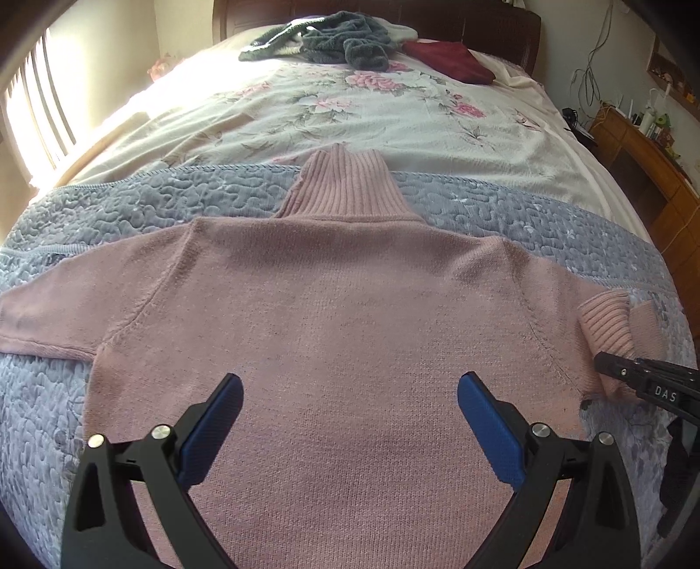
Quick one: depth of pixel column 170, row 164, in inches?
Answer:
Close to 12.5 inches.
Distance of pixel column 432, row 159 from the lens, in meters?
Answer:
Somewhere near 0.350 meters.
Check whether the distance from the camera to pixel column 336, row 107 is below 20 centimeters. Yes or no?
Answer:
no
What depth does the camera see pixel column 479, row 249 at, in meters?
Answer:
Somewhere near 0.255 meters.
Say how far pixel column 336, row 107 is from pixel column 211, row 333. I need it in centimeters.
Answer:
Roughly 48.9 centimeters in a straight line.
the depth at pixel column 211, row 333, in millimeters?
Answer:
The camera is 205 millimeters from pixel column 211, row 333.
